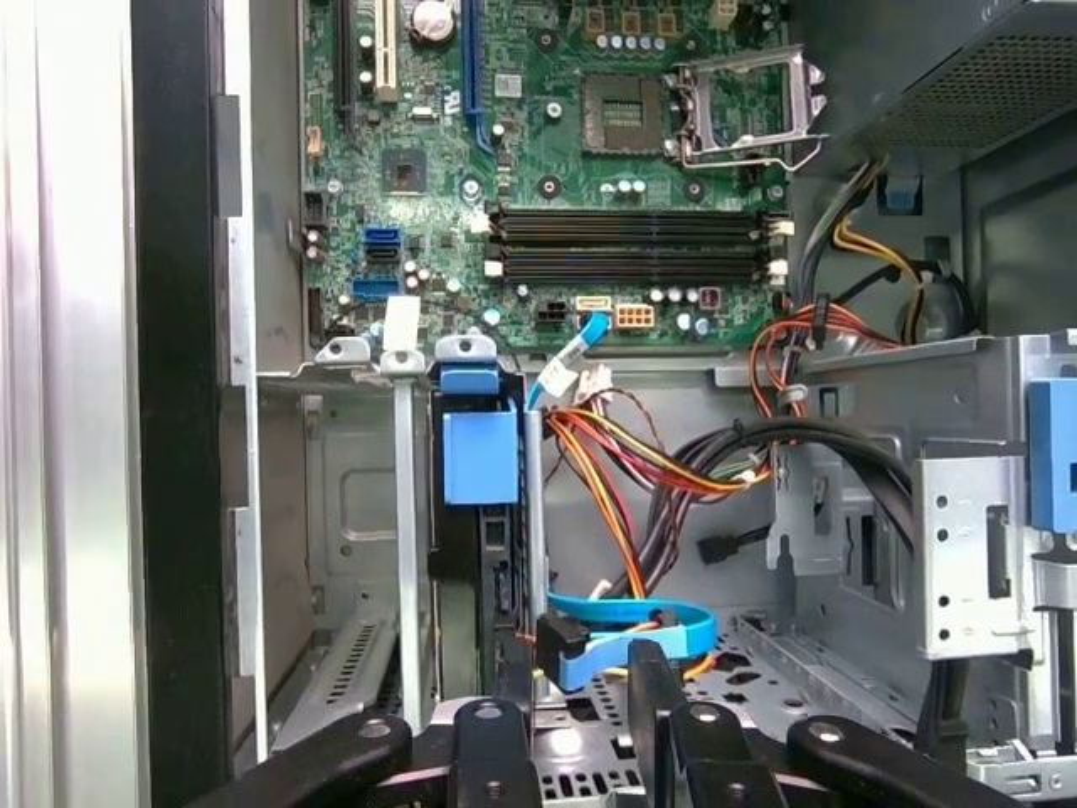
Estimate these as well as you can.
Prompt: Quick check: width of the square chip @ 623,105?
A: 1.3 centimeters
B: 7.0 centimeters
C: 4.0 centimeters
D: 2.3 centimeters
Response: C

Prompt: The motherboard — depth?
A: 46.3 centimeters
B: 91.2 centimeters
C: 32.9 centimeters
D: 65.0 centimeters
Response: C

Prompt: What's the depth of the square chip @ 623,105 in this frame?
A: 22.9 centimeters
B: 33.4 centimeters
Response: B

